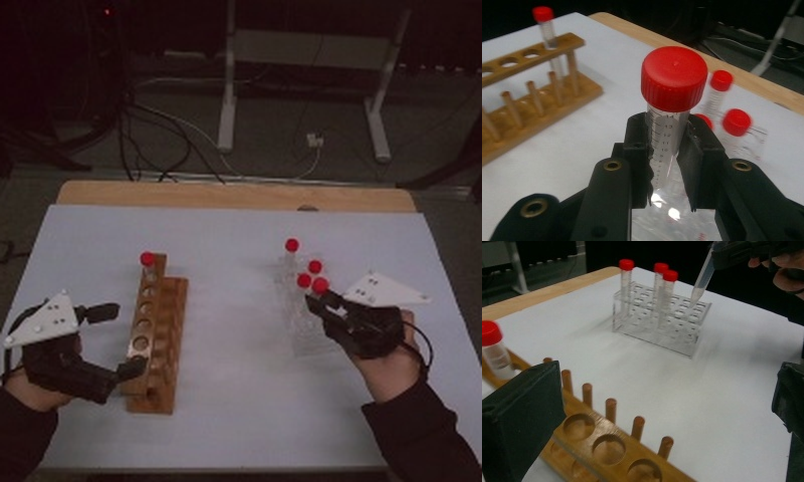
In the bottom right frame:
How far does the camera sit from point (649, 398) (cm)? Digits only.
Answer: 29.9
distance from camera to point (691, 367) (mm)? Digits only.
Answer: 359
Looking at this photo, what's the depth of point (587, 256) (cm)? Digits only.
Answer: 151.7
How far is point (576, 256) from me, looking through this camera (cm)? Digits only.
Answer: 258.2
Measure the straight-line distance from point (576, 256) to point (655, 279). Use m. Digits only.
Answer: 2.616
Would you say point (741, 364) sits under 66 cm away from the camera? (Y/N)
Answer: Y.
